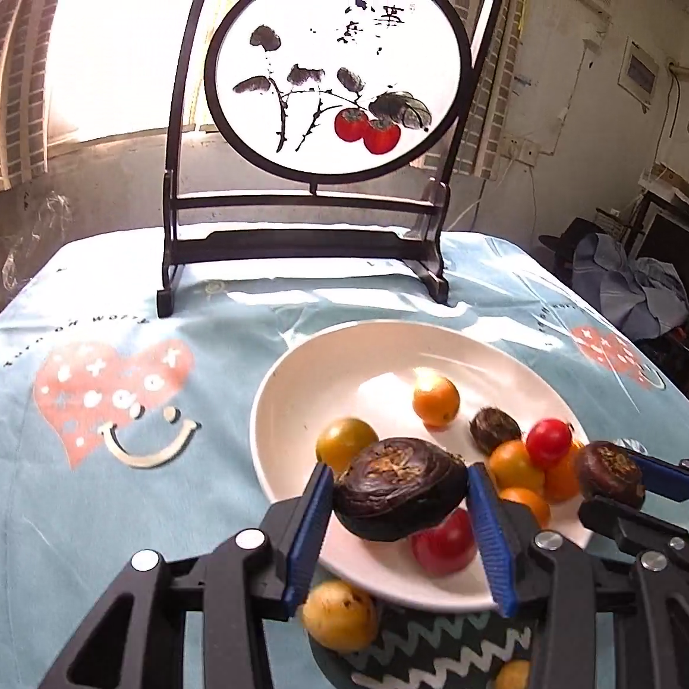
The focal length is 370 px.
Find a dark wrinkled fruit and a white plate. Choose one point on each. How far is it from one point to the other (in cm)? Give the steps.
Dark wrinkled fruit: at (399, 487), depth ≈ 10.7 cm
White plate: at (356, 368), depth ≈ 31.2 cm
Offset across the image ≈ 5.4 cm
Depth offset = 31.2 - 10.7 = 20.5 cm
Total distance = √(offset across the image² + depth offset²) = √(5.4² + 20.5²) = 21.2 cm
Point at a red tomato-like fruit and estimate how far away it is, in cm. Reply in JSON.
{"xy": [548, 441], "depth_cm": 21.8}
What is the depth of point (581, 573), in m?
0.064
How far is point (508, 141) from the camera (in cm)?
102.3
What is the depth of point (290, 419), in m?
0.248
